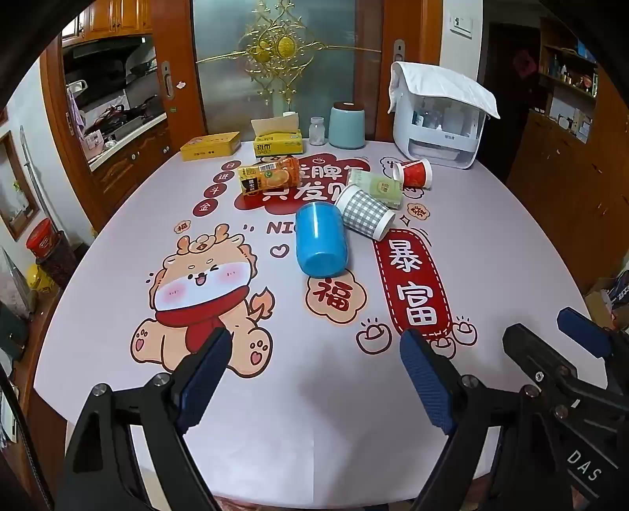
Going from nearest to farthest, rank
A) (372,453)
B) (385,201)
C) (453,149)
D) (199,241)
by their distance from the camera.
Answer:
(372,453) < (199,241) < (385,201) < (453,149)

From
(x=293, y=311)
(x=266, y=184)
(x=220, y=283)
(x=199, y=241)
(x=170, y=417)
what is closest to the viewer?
(x=170, y=417)

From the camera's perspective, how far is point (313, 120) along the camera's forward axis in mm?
626

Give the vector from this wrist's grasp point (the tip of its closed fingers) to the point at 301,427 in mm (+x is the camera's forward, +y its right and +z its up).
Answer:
(80, -12, -131)

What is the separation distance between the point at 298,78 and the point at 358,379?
0.822 m

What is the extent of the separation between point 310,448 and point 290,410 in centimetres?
4.8

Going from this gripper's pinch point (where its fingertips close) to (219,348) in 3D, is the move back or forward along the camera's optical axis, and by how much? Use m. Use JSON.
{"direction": "back", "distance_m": 0.031}

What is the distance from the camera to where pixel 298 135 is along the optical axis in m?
0.611

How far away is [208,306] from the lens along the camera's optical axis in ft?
1.014

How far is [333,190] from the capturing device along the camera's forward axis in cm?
49.7

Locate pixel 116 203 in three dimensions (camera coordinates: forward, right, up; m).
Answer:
(1.110, -1.236, 0.399)

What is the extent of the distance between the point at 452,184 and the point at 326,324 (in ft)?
1.734

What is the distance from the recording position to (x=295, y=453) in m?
0.191

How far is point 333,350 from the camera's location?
269mm

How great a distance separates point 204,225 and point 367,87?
0.675 m

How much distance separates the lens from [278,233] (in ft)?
1.327

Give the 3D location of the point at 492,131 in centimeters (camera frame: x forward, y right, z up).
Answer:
(195.4, 214.7, 161.6)

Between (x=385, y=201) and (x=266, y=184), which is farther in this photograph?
(x=266, y=184)

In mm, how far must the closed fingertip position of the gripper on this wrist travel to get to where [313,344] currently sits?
155

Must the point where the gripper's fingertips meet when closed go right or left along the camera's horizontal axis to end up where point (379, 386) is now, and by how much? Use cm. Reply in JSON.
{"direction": "right", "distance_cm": 7.4}

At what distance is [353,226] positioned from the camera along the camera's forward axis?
380 millimetres

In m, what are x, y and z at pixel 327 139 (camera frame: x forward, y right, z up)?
(0.708, 0.046, 0.413)

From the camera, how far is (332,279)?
0.339m

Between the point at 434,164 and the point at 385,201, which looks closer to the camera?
the point at 385,201

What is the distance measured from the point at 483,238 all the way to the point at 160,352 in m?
0.594

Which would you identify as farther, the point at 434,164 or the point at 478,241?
the point at 434,164

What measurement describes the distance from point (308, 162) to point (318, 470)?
63.6cm
